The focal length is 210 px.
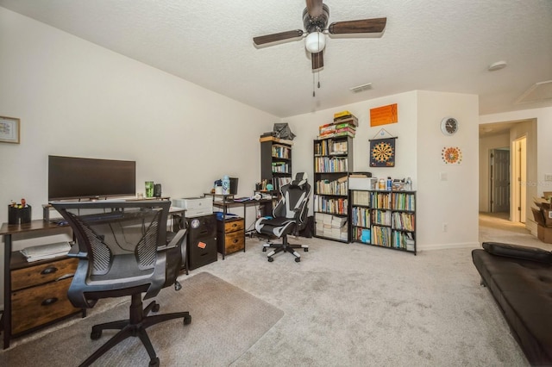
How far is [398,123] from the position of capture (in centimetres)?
343

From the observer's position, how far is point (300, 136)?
179 inches

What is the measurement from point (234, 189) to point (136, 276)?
221 cm

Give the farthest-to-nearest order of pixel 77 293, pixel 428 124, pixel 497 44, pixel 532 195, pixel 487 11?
1. pixel 532 195
2. pixel 428 124
3. pixel 497 44
4. pixel 487 11
5. pixel 77 293

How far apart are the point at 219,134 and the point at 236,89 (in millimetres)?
779

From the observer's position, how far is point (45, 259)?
5.03 feet

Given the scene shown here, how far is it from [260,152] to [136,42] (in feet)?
8.22

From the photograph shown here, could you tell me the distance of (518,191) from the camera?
5.07 meters

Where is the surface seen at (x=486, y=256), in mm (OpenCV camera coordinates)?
(1894, 657, 1867)

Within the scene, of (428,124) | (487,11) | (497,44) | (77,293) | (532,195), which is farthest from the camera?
(532,195)

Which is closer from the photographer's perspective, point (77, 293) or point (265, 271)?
point (77, 293)

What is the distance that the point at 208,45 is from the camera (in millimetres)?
2189

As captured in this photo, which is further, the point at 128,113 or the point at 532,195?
the point at 532,195

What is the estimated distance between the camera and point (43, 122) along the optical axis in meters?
1.92

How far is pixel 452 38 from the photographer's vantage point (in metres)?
2.04

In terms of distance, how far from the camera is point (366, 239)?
348 cm

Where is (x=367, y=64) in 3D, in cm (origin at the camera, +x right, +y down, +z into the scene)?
(112, -146, 253)

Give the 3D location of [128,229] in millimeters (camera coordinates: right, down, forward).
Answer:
(-874, 273, 1224)

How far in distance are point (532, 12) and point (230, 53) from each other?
8.91ft

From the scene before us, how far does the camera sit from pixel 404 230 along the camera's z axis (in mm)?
3158

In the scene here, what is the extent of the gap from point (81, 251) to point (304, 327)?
1.55 metres

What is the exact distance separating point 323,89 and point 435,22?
1552 millimetres

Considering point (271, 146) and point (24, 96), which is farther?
point (271, 146)
